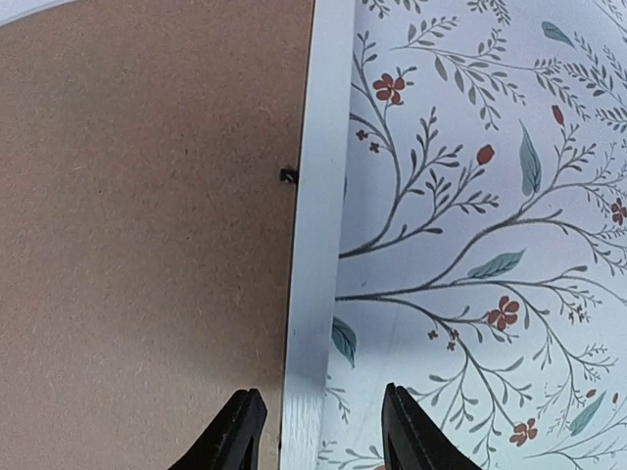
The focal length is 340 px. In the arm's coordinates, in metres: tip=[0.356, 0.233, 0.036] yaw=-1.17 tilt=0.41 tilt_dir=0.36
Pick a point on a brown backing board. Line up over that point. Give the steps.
Brown backing board: pixel (151, 115)
Where the gripper would land: (318, 377)
Gap right in the image ≈ -0.062 m
Gap up in the image ≈ 0.098 m
Image right, in the arm's axes = (cos(yaw), sin(yaw)) = (cos(-1.17), sin(-1.17)) = (0.390, -0.921)
Image up, in the arm's axes = (-sin(yaw), cos(yaw)) = (0.921, 0.390)
Move = gap right × image right + gap up × image up = -0.062 × (0.390, -0.921) + 0.098 × (0.921, 0.390) = (0.066, 0.095) m
New position = tip + move = (0.356, 0.233) + (0.066, 0.095) = (0.422, 0.328) m
Distance to move = √(0.066² + 0.095²) = 0.116 m
Lined up to begin with (within 0.02 m)? 0.116 ≥ 0.02, so no
